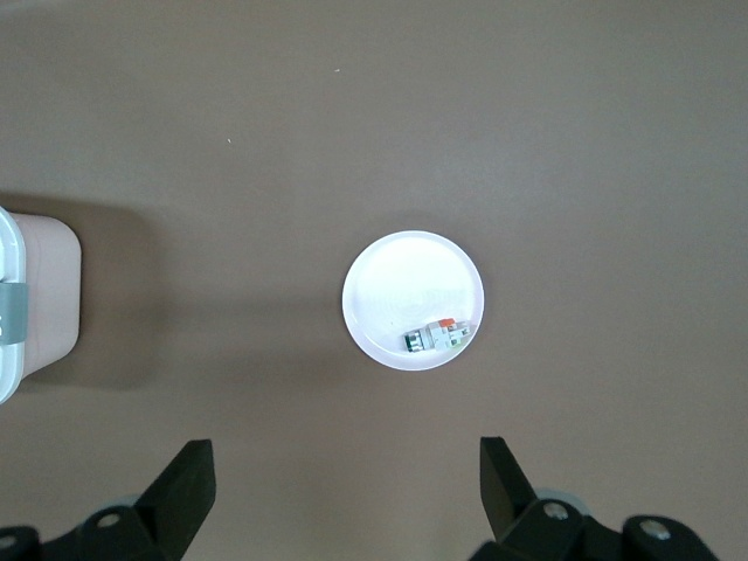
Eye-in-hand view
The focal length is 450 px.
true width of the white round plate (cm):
18.4
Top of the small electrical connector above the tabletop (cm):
3.1
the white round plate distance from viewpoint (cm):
60.2
